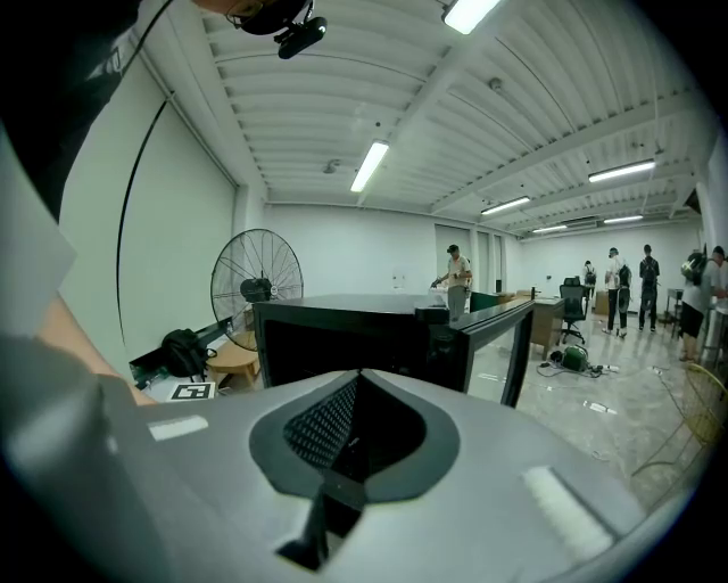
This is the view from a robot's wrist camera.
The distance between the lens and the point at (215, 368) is 1.19 m.
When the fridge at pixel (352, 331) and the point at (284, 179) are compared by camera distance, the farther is the point at (284, 179).
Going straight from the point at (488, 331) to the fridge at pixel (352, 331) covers 0.19 m.
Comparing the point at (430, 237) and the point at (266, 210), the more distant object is the point at (430, 237).
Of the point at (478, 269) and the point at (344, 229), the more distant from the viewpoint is the point at (478, 269).
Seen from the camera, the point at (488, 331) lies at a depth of 0.17 m.
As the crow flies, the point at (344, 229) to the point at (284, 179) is 1.65 m.
